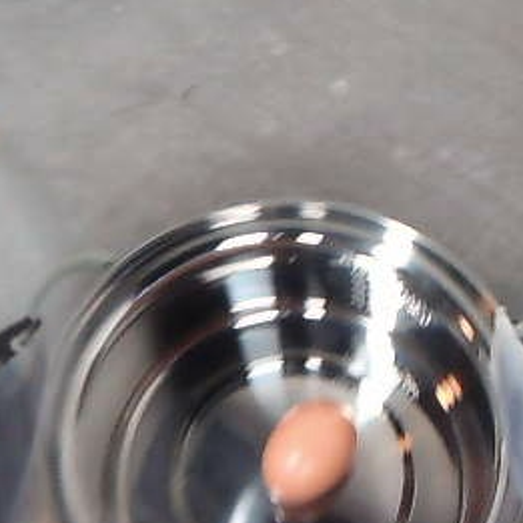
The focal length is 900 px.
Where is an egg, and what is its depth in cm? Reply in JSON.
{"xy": [307, 457], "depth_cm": 44.7}
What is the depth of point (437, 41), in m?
0.72
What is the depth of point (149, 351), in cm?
46.9
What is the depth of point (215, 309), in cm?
48.1
